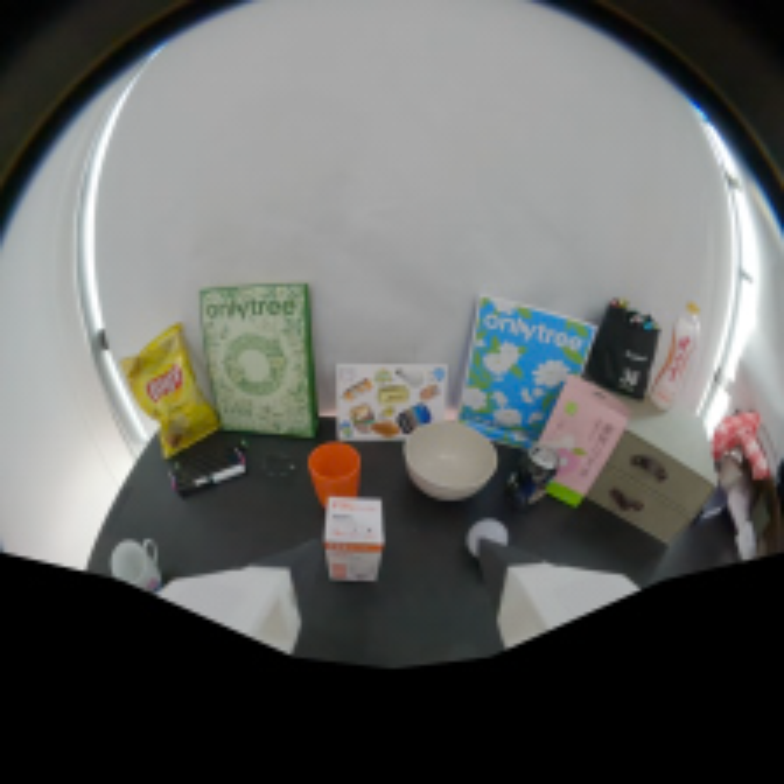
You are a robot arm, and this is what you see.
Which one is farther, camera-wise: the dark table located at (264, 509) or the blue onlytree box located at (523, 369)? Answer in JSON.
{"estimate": "blue onlytree box"}
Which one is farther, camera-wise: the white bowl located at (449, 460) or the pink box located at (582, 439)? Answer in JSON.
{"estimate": "white bowl"}
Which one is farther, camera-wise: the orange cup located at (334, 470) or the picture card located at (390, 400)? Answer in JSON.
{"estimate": "picture card"}
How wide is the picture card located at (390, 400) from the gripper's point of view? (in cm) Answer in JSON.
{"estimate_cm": 14.3}
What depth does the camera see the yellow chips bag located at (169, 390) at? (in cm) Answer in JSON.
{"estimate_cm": 47.0}
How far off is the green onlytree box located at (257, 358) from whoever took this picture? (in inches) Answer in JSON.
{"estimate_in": 19.7}
